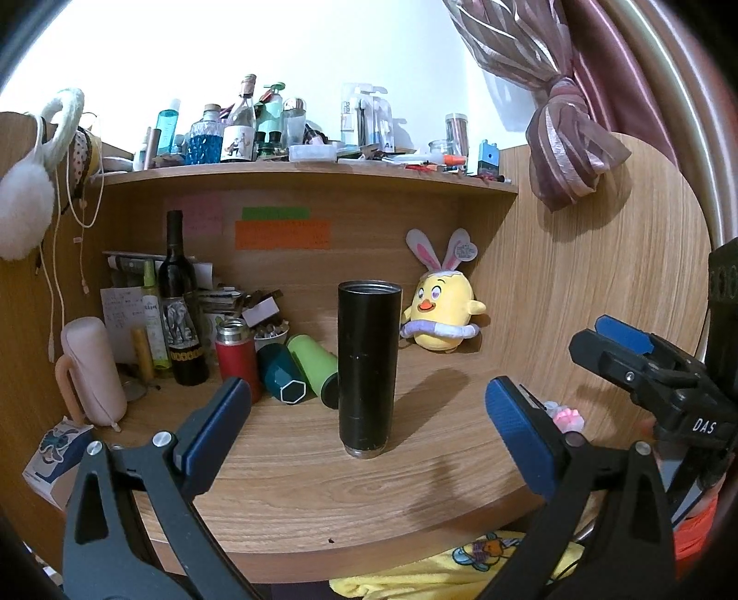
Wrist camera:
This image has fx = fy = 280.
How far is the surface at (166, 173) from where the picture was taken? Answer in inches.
Maybe 11.8 inches.

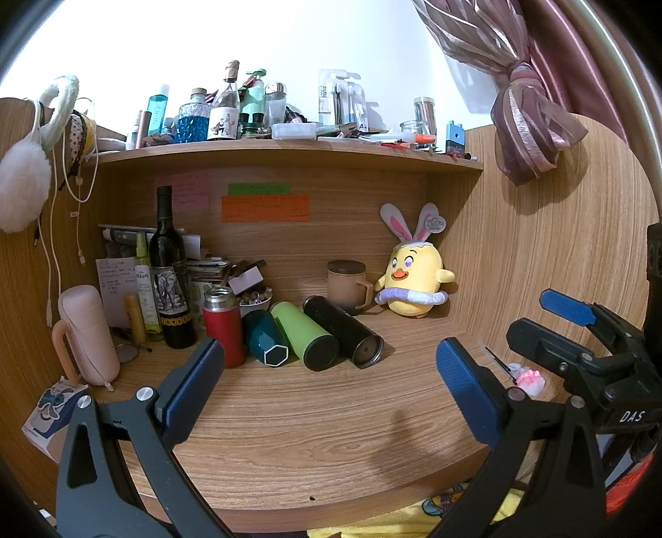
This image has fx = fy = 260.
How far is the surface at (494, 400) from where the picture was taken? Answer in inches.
Maybe 2.4 inches.

